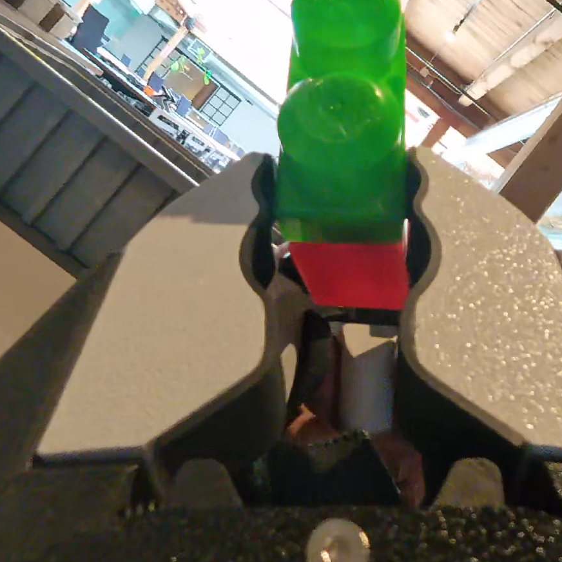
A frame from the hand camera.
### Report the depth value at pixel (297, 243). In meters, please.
~0.132 meters

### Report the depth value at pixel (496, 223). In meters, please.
~0.094 meters

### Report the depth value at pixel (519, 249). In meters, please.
~0.088 meters

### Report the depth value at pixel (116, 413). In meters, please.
~0.072 meters

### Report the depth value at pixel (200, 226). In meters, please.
~0.100 meters

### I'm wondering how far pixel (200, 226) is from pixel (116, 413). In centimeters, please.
~3.9 centimeters

